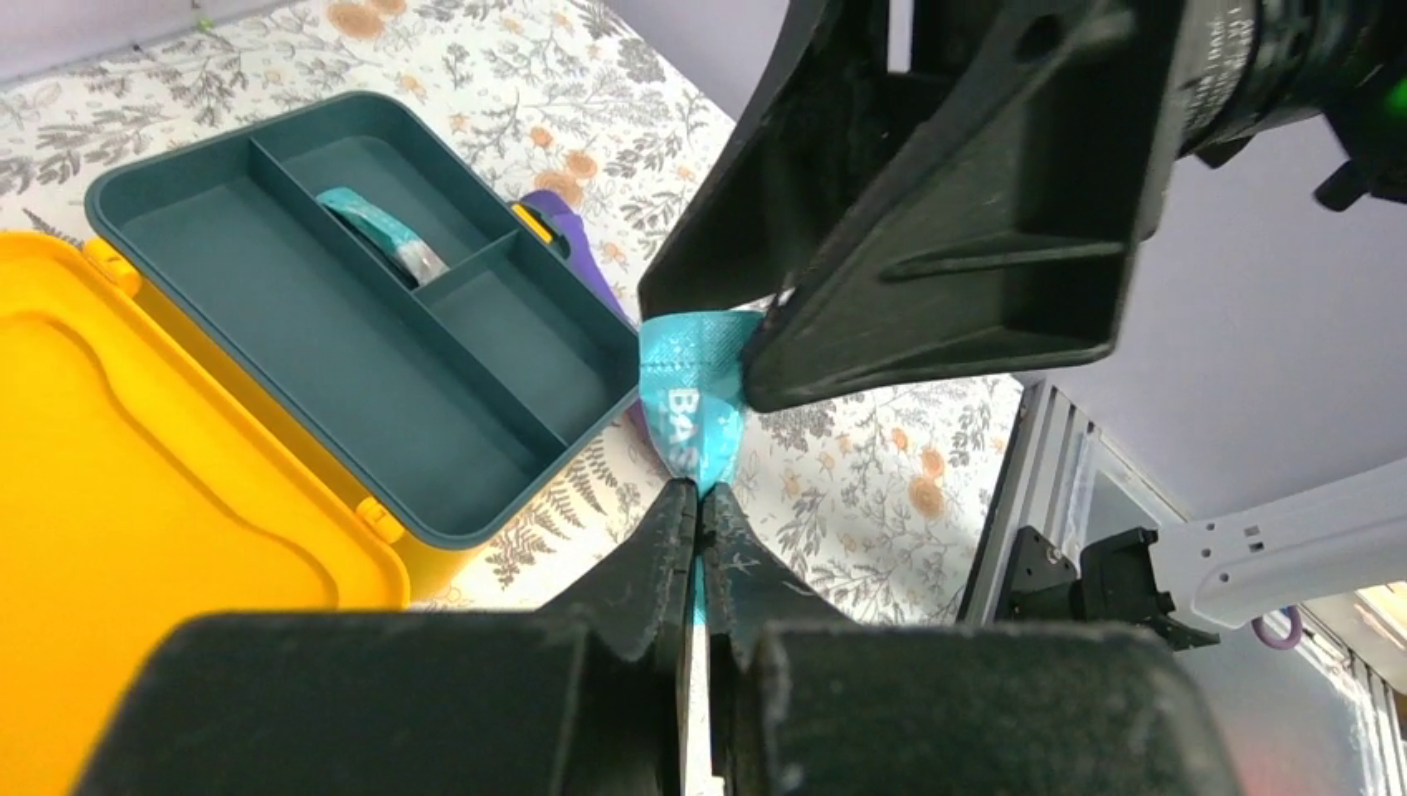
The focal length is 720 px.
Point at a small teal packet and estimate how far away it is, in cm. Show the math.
Position in the image: (691, 340)
Endpoints: (640, 389), (743, 406)
Apparent size = sqrt((743 - 640)^2 + (406 - 389)^2) = 104 px
Physical size: about 2.1 cm
Distance = focal length * physical size / apparent size = 720 * 2.1 / 104 = 14.5 cm
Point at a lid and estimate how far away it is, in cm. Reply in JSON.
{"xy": [173, 523], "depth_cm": 27.8}
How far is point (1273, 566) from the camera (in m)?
0.423
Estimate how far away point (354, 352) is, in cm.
32.8
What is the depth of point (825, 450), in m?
0.591
